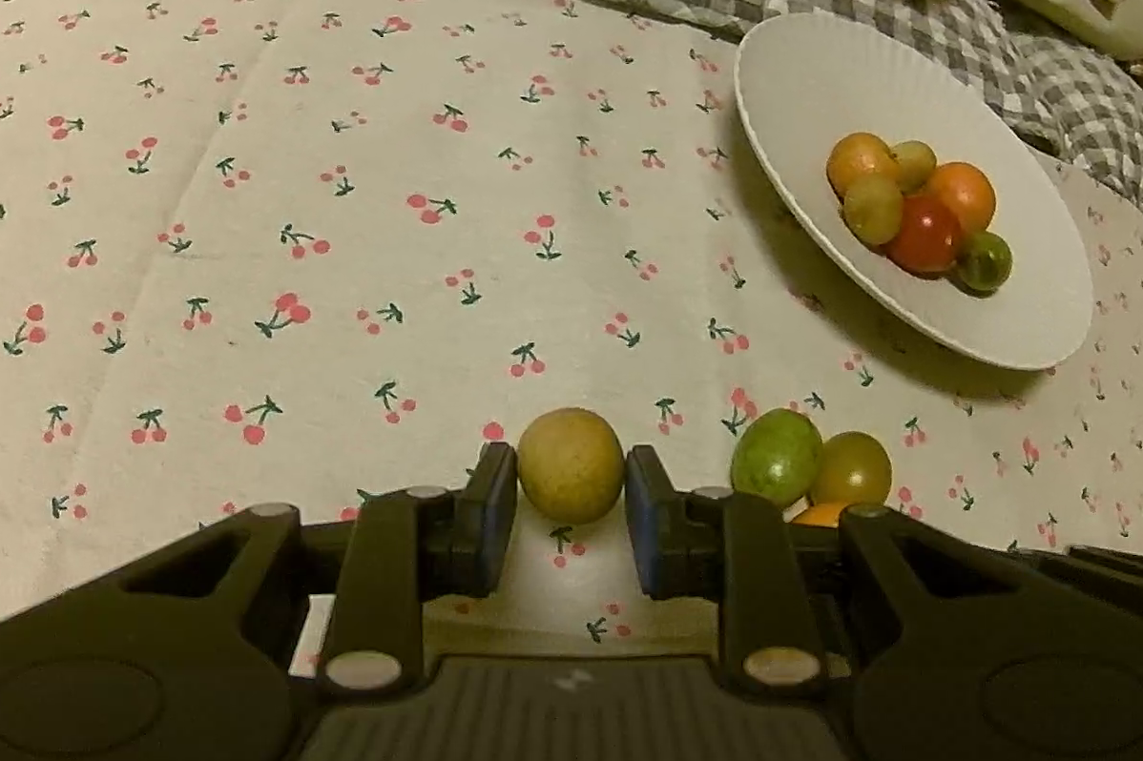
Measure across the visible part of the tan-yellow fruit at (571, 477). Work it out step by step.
Actual size ≈ 2.5 cm
Opposite edges: (571, 408), (571, 524)
Size in pixels = 524 - 408 = 116 px
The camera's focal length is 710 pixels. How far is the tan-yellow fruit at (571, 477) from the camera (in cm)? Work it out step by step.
Distance = focal length × actual size / size in pixels = 710 × 2.5 / 116 = 15.3 cm
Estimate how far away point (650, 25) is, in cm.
34.6
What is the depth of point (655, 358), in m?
0.234
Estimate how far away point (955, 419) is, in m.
0.258
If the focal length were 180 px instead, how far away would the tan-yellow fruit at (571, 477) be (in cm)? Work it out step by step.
Distance = focal length × actual size / size in pixels = 180 × 2.5 / 116 = 3.9 cm
